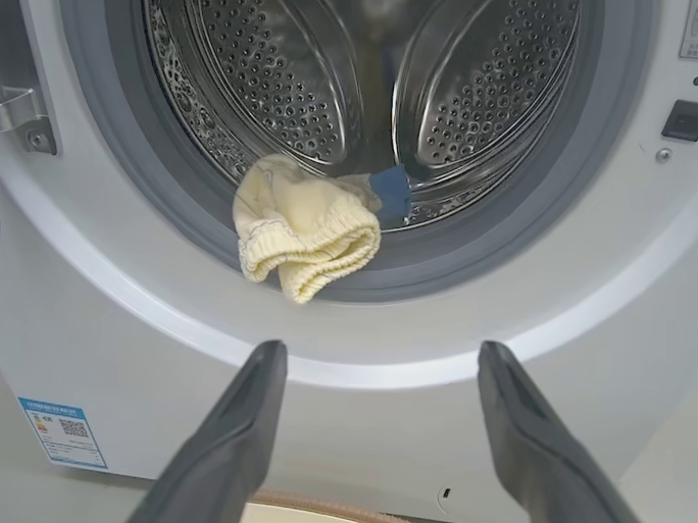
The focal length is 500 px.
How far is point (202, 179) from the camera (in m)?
0.384
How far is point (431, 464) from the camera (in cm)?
46.7
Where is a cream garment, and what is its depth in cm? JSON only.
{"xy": [304, 214], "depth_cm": 35.3}
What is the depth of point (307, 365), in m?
0.412
